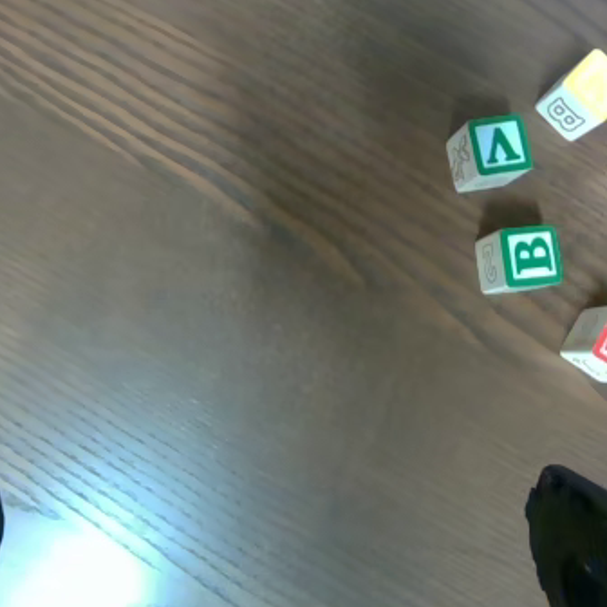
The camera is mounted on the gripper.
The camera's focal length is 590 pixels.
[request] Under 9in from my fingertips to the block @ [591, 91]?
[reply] no
